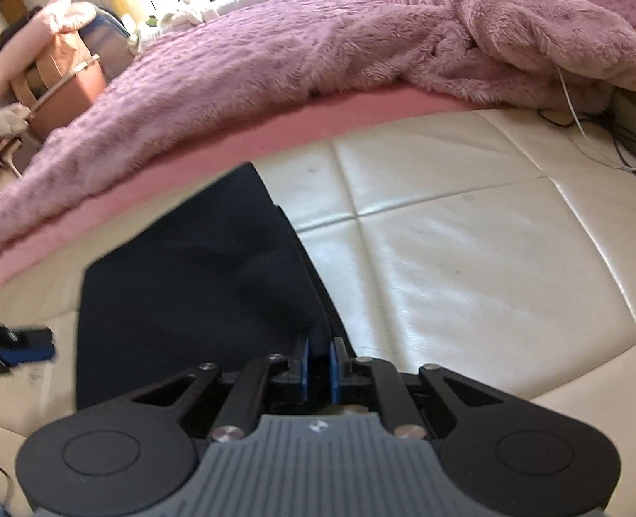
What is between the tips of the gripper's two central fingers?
The edge of a piece of black cloth is between the fingertips.
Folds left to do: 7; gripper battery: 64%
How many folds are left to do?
There are 7 folds left to do.
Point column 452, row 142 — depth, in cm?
28.8 cm
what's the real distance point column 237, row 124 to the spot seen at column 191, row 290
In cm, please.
30.6 cm
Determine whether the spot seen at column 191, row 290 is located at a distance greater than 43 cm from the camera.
no
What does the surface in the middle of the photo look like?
It is a shiny, cream-coloured, leather-like padded surface with seams.
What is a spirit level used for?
A spirit level is used to check whether a surface is level or upright.
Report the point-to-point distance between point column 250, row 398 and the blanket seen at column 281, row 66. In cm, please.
42.6 cm
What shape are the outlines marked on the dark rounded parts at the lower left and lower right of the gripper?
They are oval.
